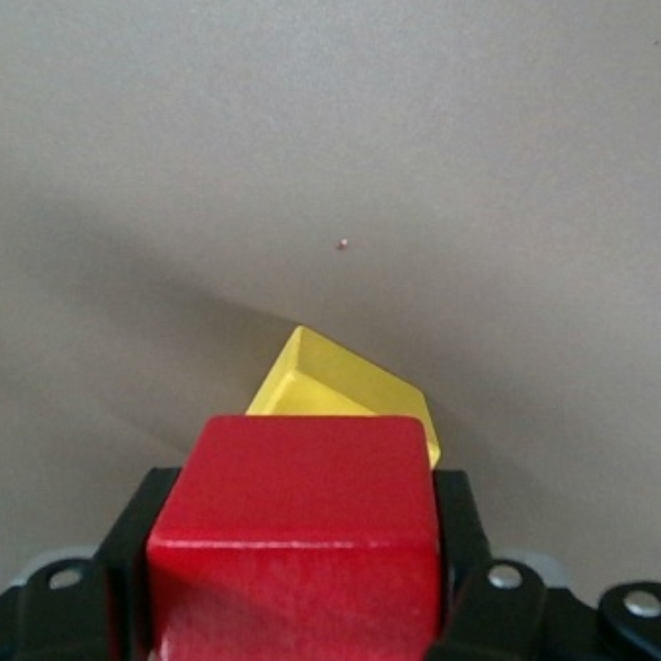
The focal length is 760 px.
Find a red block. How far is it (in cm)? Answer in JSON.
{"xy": [293, 546], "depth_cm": 12.4}
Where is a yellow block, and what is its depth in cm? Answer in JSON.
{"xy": [318, 377], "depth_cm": 21.6}
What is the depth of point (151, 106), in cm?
24.0
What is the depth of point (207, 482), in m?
0.141
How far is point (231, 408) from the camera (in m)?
0.254
